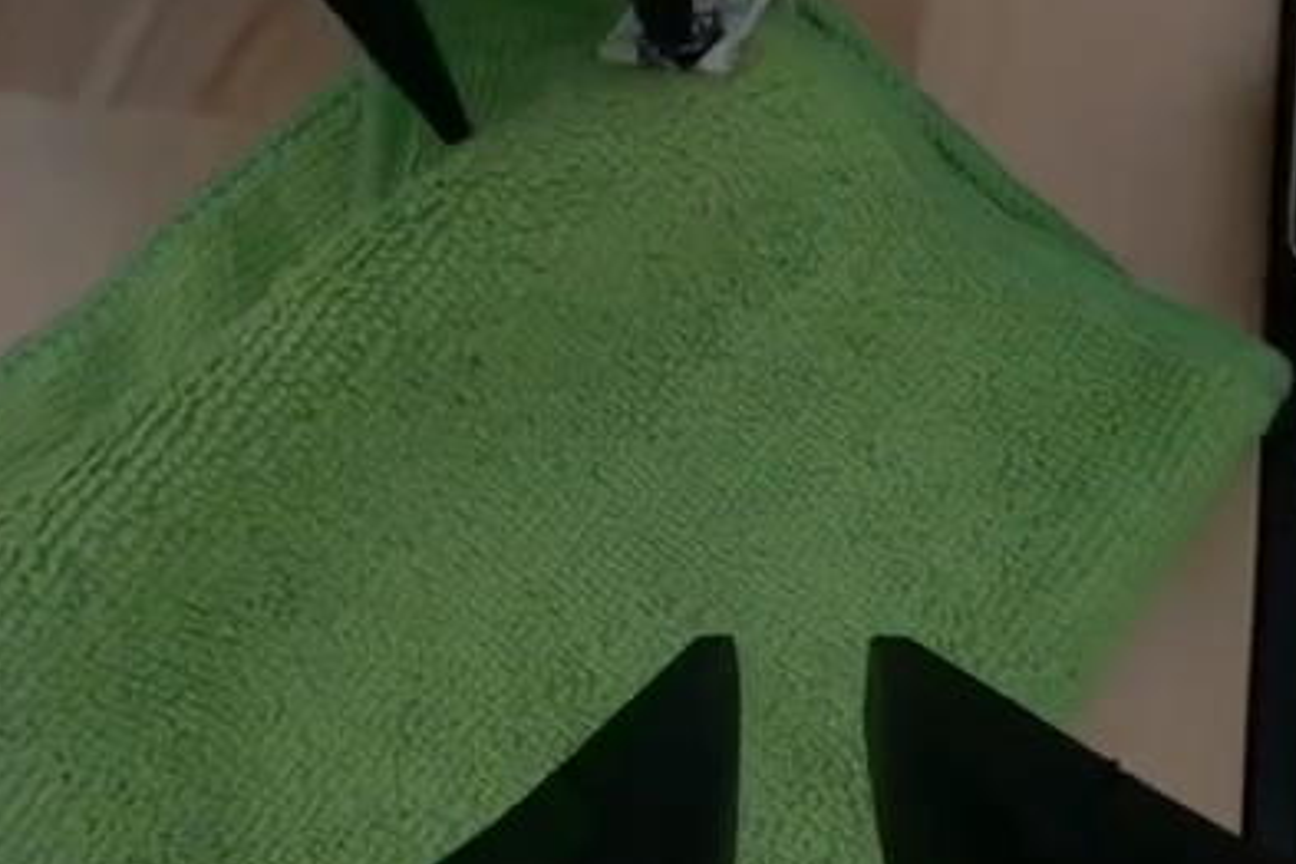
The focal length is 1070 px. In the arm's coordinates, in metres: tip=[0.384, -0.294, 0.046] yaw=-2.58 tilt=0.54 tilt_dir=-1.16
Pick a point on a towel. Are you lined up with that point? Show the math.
Towel: at (483, 473)
Spot straight below the gripper: (758, 702)
Gap right in the image ≈ -0.042 m
Gap up in the image ≈ 0.035 m
Image right, in the arm's axes = (cos(yaw), sin(yaw)) = (cos(-2.58), sin(-2.58)) = (-0.846, -0.533)
Image up, in the arm's axes = (-sin(yaw), cos(yaw)) = (0.533, -0.846)
Move = gap right × image right + gap up × image up = -0.042 × (-0.846, -0.533) + 0.035 × (0.533, -0.846) = (0.054, -0.007) m
Goal = tip + move = (0.384, -0.294) + (0.054, -0.007) = (0.438, -0.301) m
Length of the move = √(0.054² + (-0.007)²) = 0.054 m
Lined up (within 0.02 m)? 0.054 ≥ 0.02, so no
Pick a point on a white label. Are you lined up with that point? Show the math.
White label: at (710, 28)
Spot straight below the gripper: (758, 702)
Gap right in the image ≈ -0.007 m
Gap up in the image ≈ 0.105 m
Image right, in the arm's axes = (cos(yaw), sin(yaw)) = (cos(-2.58), sin(-2.58)) = (-0.846, -0.533)
Image up, in the arm's axes = (-sin(yaw), cos(yaw)) = (0.533, -0.846)
Move = gap right × image right + gap up × image up = -0.007 × (-0.846, -0.533) + 0.105 × (0.533, -0.846) = (0.062, -0.085) m
Goal = tip + move = (0.384, -0.294) + (0.062, -0.085) = (0.446, -0.379) m
Length of the move = √(0.062² + (-0.085)²) = 0.105 m
Lined up (within 0.02 m)? 0.105 ≥ 0.02, so no
